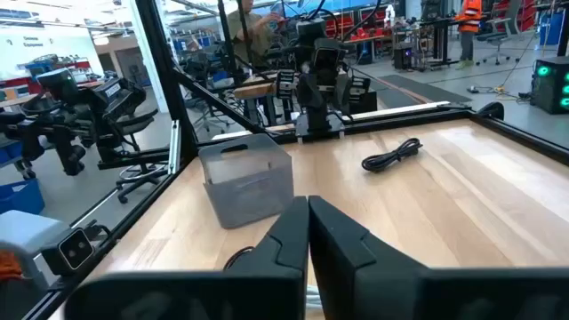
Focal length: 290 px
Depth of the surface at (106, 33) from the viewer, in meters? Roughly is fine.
4.19 m
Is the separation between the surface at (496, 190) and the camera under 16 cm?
No
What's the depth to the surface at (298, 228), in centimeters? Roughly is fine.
8 cm
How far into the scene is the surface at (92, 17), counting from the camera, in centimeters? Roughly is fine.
418 cm
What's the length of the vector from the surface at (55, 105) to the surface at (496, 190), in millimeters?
1083 mm
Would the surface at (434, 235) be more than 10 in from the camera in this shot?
Yes
